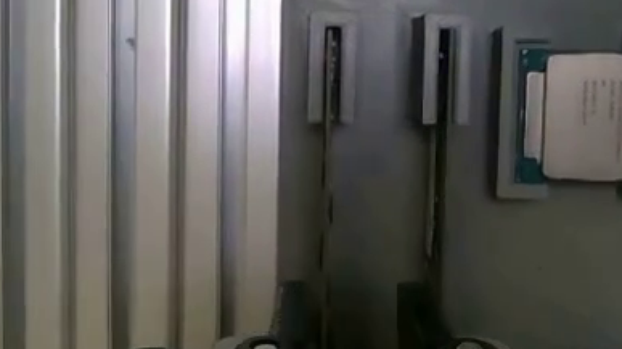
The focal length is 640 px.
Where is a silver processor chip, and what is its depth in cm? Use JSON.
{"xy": [601, 95], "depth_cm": 20.8}
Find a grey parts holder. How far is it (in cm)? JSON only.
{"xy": [584, 267], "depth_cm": 22.5}
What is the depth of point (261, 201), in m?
0.23
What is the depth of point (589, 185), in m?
0.22
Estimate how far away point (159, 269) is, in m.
0.23
